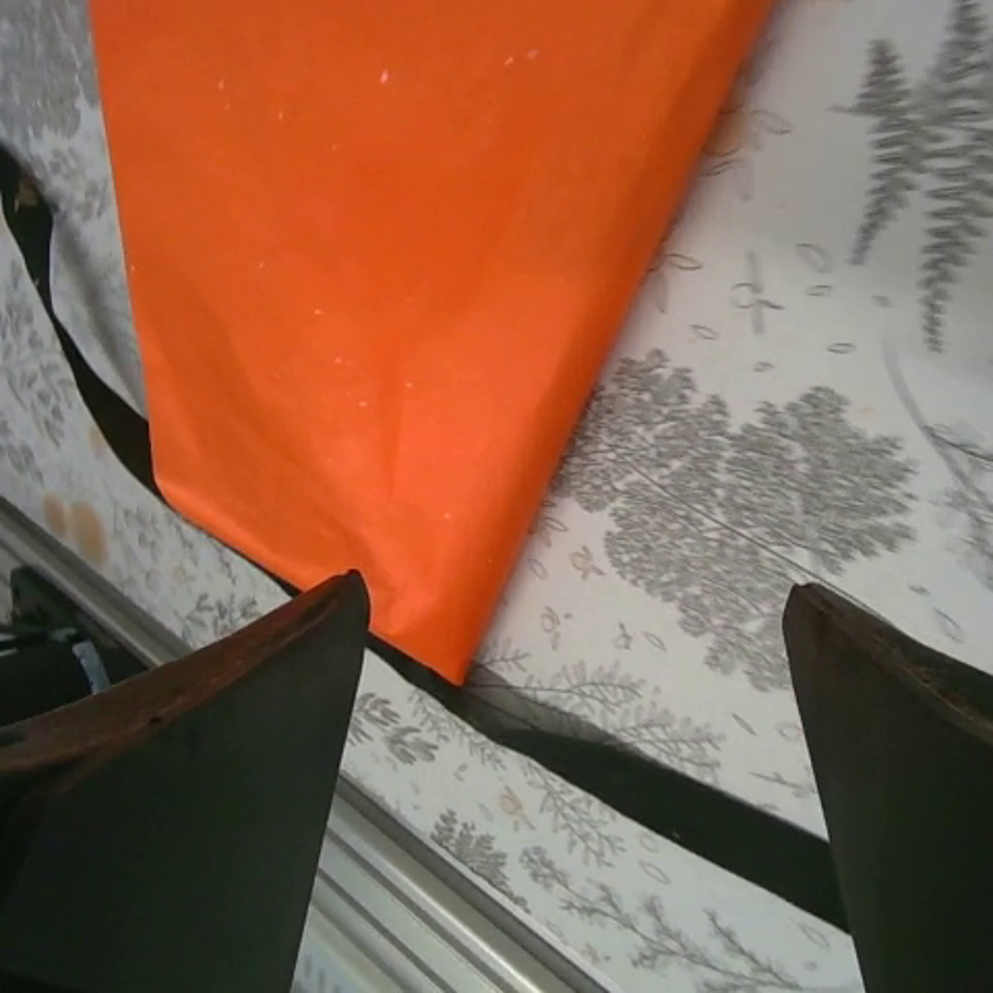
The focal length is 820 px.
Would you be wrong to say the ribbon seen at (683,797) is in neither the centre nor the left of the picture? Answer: No.
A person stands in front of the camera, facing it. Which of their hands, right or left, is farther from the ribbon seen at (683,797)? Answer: Right.
